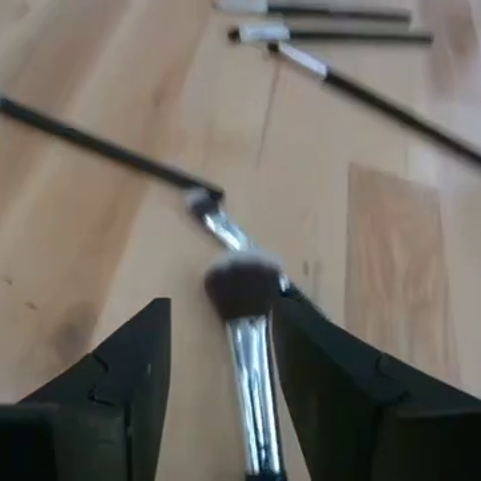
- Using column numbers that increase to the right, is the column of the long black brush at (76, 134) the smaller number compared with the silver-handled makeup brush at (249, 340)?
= yes
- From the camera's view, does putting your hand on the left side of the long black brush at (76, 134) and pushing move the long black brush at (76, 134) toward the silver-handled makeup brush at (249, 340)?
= yes
